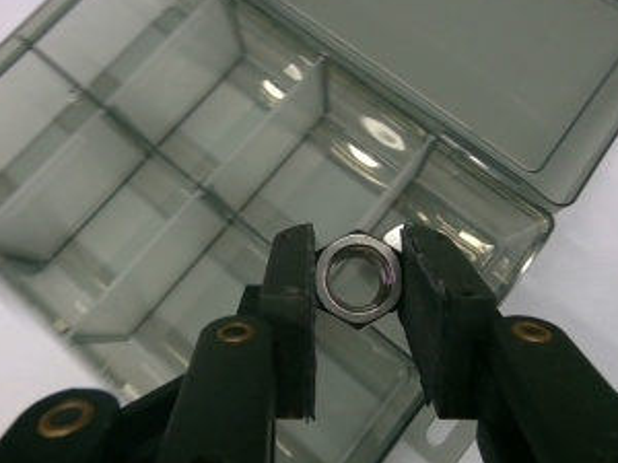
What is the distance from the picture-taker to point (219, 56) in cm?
19.2

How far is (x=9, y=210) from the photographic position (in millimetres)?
153

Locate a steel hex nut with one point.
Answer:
(355,282)

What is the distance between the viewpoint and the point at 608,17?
19.7 centimetres

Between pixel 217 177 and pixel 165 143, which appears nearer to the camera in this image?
pixel 217 177

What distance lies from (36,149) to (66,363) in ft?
0.311

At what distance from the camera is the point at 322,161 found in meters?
0.192

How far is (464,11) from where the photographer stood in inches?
7.97

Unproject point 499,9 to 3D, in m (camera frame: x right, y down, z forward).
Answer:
(0.087, -0.102, 0.202)

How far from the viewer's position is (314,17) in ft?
0.674

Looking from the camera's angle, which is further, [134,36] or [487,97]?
[134,36]

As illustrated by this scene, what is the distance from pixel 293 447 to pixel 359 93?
142 mm

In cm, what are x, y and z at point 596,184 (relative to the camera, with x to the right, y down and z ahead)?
(12.1, -2.0, 18.4)

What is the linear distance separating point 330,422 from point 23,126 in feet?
0.582

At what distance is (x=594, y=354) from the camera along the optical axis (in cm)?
16.9

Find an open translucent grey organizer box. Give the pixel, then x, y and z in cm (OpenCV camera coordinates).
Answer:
(141,184), at (-7.2, -2.0, 19.5)

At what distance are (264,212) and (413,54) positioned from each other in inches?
3.81

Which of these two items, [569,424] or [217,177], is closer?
[569,424]

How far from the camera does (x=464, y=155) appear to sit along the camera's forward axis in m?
0.155
